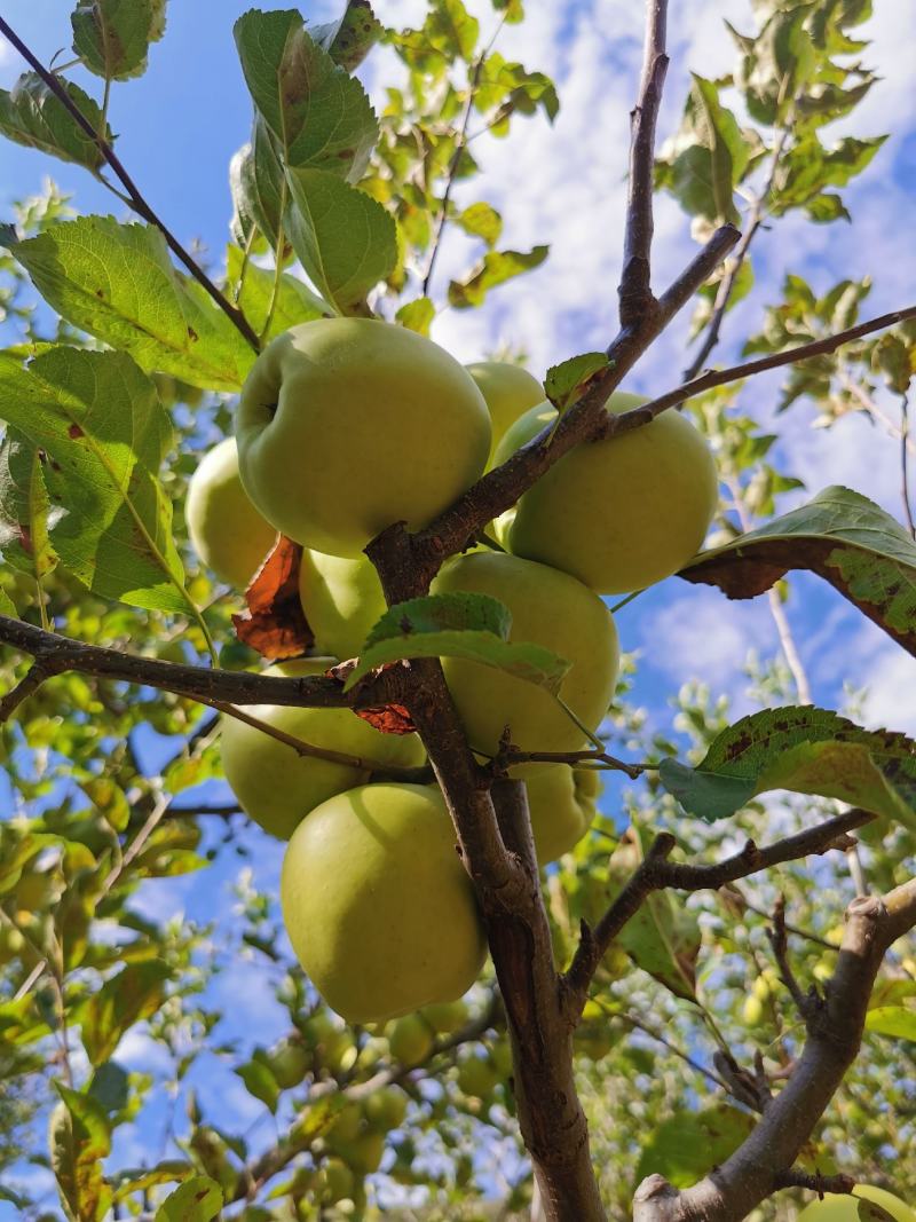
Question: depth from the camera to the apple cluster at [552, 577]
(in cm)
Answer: The camera is 43.4 cm from the apple cluster at [552, 577].

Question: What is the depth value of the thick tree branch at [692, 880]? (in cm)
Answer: It's about 41.9 cm away.

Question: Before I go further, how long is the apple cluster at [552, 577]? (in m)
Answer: I'd put the apple cluster at [552, 577] at 0.224 m.

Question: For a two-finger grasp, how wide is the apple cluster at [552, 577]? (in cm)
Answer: Close to 14.4 cm.

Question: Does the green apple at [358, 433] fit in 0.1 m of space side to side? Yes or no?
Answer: Yes

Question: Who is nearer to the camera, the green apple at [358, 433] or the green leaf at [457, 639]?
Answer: The green leaf, I think.

